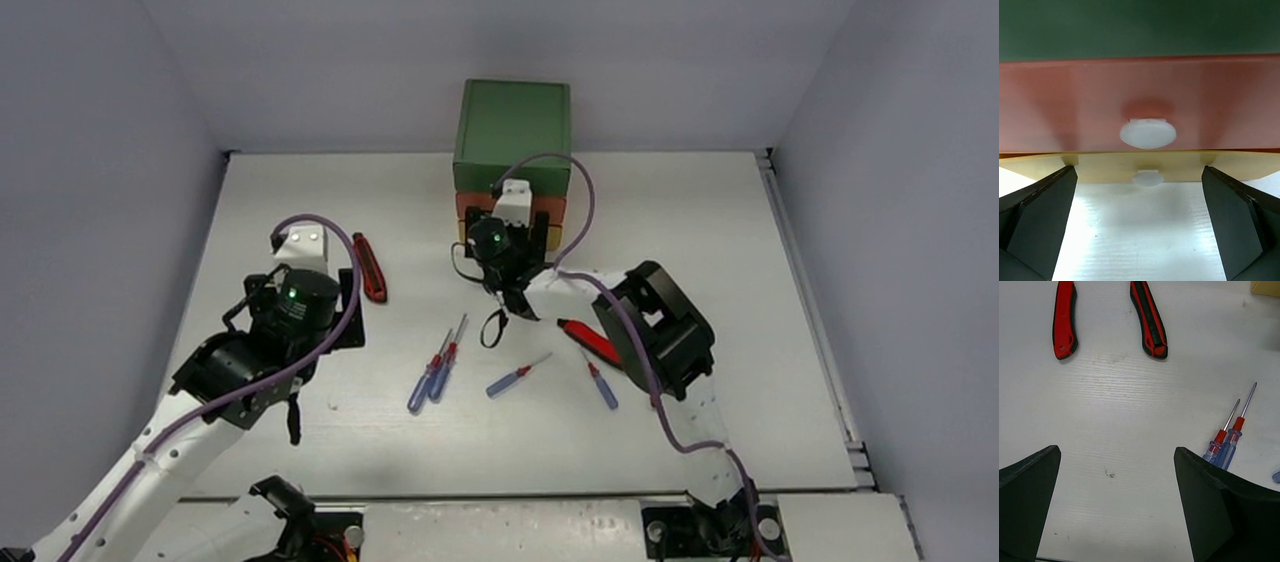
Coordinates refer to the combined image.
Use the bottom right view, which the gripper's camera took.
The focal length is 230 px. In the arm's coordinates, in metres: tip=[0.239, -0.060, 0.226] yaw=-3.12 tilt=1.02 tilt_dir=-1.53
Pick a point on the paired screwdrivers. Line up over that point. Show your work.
Paired screwdrivers: at (1227, 445)
Where the gripper would land: (1125, 454)
Error right in the picture ≈ 0.153 m
Error up in the picture ≈ 0.014 m
Picture right, in the arm's axes = (cos(yaw), sin(yaw)) = (cos(-3.12), sin(-3.12)) = (-1.000, -0.022)
Picture up, in the arm's axes = (-sin(yaw), cos(yaw)) = (0.022, -1.000)
Move = error right × picture right + error up × picture up = 0.153 × (-1.000, -0.022) + 0.014 × (0.022, -1.000) = (-0.153, -0.017) m
New position = tip + move = (0.239, -0.060) + (-0.153, -0.017) = (0.086, -0.077) m
Distance to move = √((-0.153)² + (-0.017)²) = 0.154 m
Lined up before moving (within 0.02 m)? 0.154 ≥ 0.02, so no
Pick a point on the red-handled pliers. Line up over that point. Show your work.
Red-handled pliers: at (1064, 322)
Where the gripper would land: (1125, 454)
Error right in the picture ≈ -0.098 m
Error up in the picture ≈ 0.212 m
Picture right, in the arm's axes = (cos(yaw), sin(yaw)) = (cos(-3.12), sin(-3.12)) = (-1.000, -0.022)
Picture up, in the arm's axes = (-sin(yaw), cos(yaw)) = (0.022, -1.000)
Move = error right × picture right + error up × picture up = -0.098 × (-1.000, -0.022) + 0.212 × (0.022, -1.000) = (0.103, -0.210) m
New position = tip + move = (0.239, -0.060) + (0.103, -0.210) = (0.342, -0.270) m
Distance to move = √(0.103² + (-0.210)²) = 0.234 m
Lined up before moving (within 0.02 m)? 0.234 ≥ 0.02, so no
